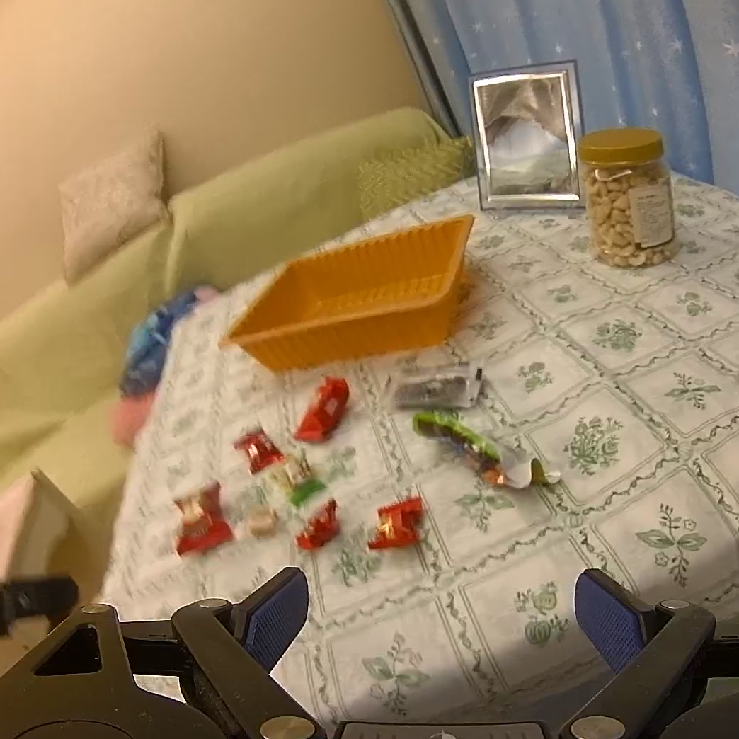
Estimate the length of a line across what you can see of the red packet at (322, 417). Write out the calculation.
Real span ≈ 6.4 cm
Endpoints: (310, 442), (343, 378)
Apparent span = √((343 - 310)² + (442 - 378)²) = 72 px
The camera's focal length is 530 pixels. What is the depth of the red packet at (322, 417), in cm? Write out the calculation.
Distance from the camera = focal length · real span / apparent span = 530 · 6.4 / 72 = 47.1 cm
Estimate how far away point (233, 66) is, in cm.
142.2
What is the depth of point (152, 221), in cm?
141.3
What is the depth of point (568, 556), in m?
0.303
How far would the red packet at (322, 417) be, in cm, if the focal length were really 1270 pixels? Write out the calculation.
Distance from the camera = focal length · real span / apparent span = 1270 · 6.4 / 72 = 112.9 cm
